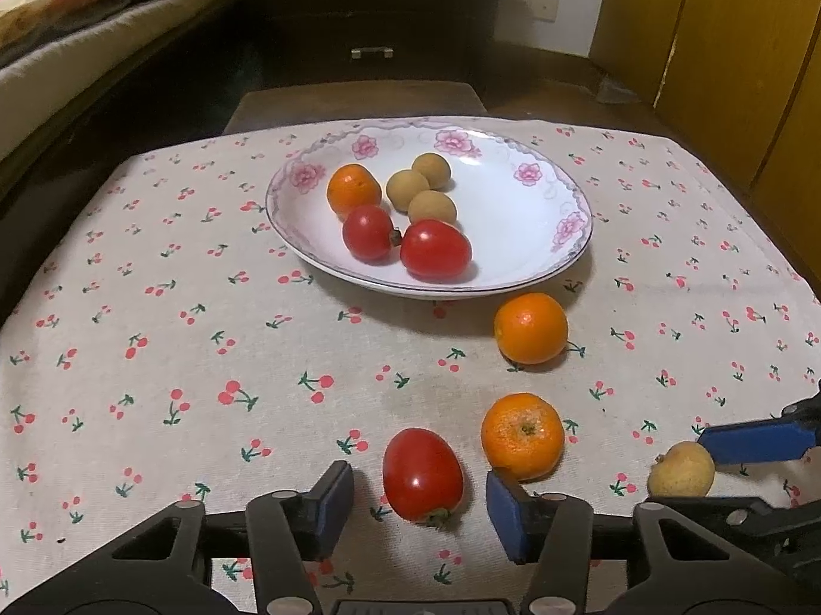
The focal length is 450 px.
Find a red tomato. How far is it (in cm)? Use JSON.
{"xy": [423, 475], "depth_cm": 14.6}
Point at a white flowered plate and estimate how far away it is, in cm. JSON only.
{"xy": [521, 252], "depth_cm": 24.8}
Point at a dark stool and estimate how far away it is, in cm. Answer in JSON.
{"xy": [354, 106], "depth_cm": 40.7}
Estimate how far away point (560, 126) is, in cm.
37.4
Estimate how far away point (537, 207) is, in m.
0.267
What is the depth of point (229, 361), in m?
0.197
